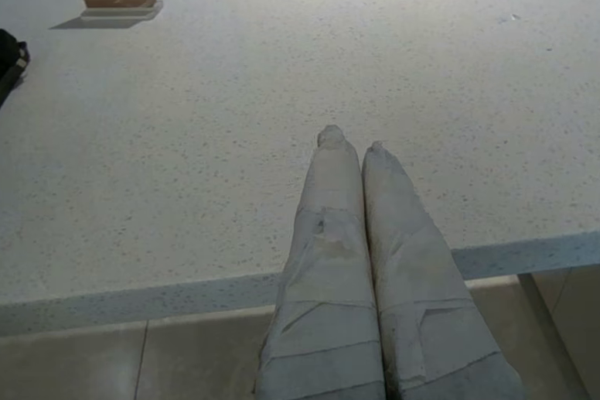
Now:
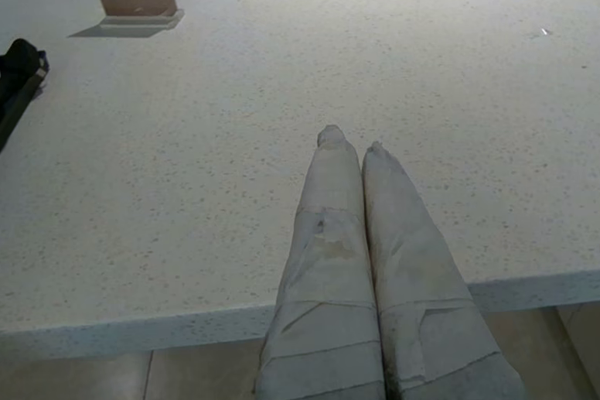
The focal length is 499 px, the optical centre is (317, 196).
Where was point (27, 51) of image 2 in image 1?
[7, 41]
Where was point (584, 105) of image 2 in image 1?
[546, 85]
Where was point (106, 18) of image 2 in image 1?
[86, 10]
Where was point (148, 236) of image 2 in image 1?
[122, 215]
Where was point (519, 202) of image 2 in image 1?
[479, 176]
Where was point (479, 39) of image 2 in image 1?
[449, 25]
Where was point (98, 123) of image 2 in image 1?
[77, 110]
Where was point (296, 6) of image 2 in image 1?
out of view
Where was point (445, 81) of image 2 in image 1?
[414, 65]
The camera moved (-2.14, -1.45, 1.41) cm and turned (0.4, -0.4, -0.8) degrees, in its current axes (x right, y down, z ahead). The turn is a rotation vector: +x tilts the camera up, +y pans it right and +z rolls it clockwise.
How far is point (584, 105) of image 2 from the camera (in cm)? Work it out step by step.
Same point in image 1: (546, 85)
Lens distortion: small
With the camera's turn undone = (546, 85) rotated by (-0.4, 0.4, 0.8) degrees = (551, 92)
Shift in x = 551 - 584 = -33 px
Pixels from centre = 551 - 317 = 234 px
Depth = (focal length × move right - pixels from centre × move ahead) / shift = (499 × (-2.14) - 234 × 1.41) / (-33) = (-1067.86 - 329.94) / (-33) = -1397.8 / (-33) = 42.4 cm
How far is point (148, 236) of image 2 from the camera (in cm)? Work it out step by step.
Same point in image 1: (122, 215)
Lens distortion: small
With the camera's turn undone = (122, 215) rotated by (-0.4, 0.4, 0.8) degrees = (126, 216)
Shift in x = 126 - 148 = -22 px
Pixels from centre = 126 - 317 = -191 px
Depth = (focal length × move right - pixels from centre × move ahead) / shift = (499 × (-2.14) - (-191) × 1.41) / (-22) = (-1067.86 - (-269.31)) / (-22) = -798.55 / (-22) = 36.3 cm
